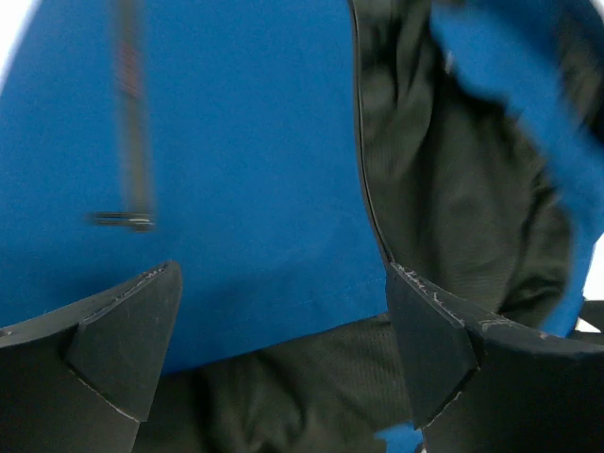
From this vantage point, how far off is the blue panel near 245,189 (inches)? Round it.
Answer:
approximately 10 in
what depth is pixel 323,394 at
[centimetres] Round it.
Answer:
approximately 26 cm
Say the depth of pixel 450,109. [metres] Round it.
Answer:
approximately 0.32 m
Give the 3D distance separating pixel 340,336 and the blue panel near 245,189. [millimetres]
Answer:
approximately 124 mm
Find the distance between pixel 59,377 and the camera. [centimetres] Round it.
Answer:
approximately 8 cm
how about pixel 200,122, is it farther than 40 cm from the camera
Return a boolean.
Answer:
false
